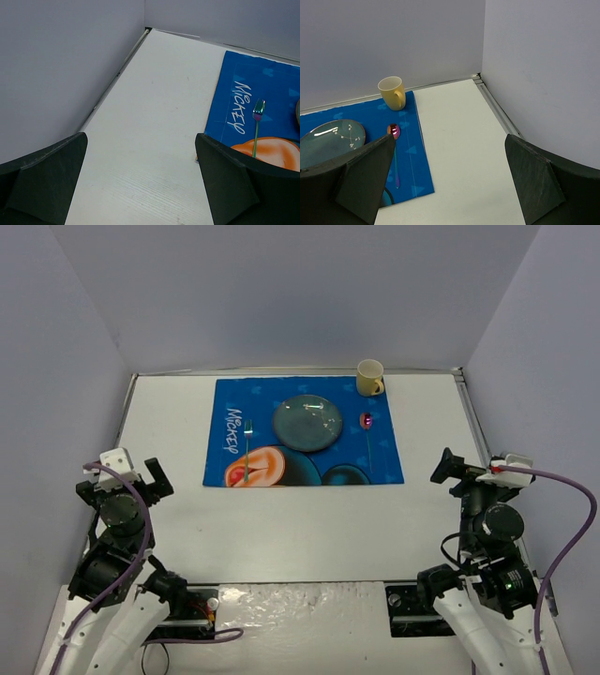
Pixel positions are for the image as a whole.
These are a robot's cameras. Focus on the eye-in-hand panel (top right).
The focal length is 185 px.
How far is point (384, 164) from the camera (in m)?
0.128
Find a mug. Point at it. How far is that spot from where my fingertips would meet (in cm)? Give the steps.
Where the fingertips would meet: at (448, 137), depth ≈ 14.9 cm
Mug: at (393, 92), depth ≈ 59.1 cm
Forward = object depth - fingertip depth = 59.1 - 14.9 = 44.2 cm
Right of the fingertips ≈ -17.7 cm
Down from the fingertips ≈ -8.1 cm
Distance = sqrt(forward^2 + right^2 + down^2) = sqrt(44.2^2 + (-17.7)^2 + (-8.1)^2) = 48.3 cm
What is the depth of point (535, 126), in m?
0.509
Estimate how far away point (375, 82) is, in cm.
72.4
